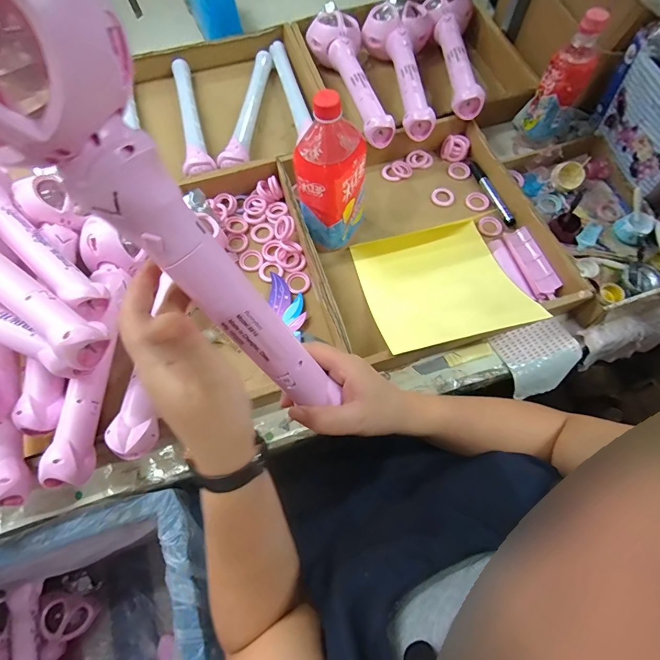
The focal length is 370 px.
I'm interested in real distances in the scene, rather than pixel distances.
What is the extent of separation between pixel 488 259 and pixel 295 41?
56.5 centimetres

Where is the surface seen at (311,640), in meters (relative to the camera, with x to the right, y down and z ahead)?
(-0.013, 0.227, 0.268)

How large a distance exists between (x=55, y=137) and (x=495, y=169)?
24.32 inches

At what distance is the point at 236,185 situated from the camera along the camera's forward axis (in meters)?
0.605

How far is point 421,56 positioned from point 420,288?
1.838ft

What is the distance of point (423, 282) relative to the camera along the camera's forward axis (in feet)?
1.724

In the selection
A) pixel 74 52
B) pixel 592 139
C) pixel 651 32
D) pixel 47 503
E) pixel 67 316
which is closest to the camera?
pixel 74 52

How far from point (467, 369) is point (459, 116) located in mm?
427

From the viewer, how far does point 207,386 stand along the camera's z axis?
207mm

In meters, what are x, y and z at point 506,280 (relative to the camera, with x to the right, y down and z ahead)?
(0.261, -0.074, 0.542)

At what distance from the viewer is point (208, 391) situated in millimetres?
208

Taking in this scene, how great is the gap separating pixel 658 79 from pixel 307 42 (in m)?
0.568

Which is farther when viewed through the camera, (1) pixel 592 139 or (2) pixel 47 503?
(1) pixel 592 139

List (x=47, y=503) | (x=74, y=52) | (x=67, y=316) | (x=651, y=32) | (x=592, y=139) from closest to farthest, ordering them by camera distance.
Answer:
(x=74, y=52) < (x=67, y=316) < (x=47, y=503) < (x=651, y=32) < (x=592, y=139)

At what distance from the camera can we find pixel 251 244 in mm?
592

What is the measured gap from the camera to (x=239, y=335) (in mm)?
253

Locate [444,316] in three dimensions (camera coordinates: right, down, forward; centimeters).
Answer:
(15.6, -1.8, 50.0)

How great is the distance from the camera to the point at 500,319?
0.484 metres

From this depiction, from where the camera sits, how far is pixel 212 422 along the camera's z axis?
216mm

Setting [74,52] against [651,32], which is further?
[651,32]

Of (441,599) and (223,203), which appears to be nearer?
(441,599)

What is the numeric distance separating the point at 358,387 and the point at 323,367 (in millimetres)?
34

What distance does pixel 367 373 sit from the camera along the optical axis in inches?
12.79
